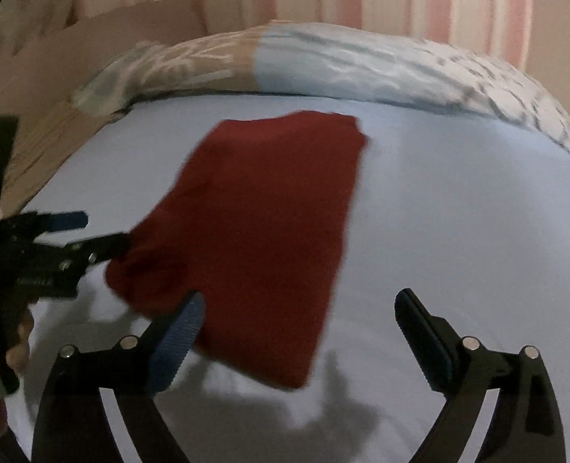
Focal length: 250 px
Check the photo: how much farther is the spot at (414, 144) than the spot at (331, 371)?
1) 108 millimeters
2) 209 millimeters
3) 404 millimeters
2)
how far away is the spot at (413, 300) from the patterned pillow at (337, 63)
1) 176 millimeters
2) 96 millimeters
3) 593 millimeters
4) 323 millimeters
3)
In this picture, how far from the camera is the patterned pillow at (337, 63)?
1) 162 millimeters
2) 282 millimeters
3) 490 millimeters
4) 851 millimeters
3)
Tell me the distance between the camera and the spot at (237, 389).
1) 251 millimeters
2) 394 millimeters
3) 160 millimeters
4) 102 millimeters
3)
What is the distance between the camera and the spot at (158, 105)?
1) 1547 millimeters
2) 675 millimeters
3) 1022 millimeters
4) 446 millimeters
2)
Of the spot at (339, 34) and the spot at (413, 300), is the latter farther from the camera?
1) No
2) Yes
1)
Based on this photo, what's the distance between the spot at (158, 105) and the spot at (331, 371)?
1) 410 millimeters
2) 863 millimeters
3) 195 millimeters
2)
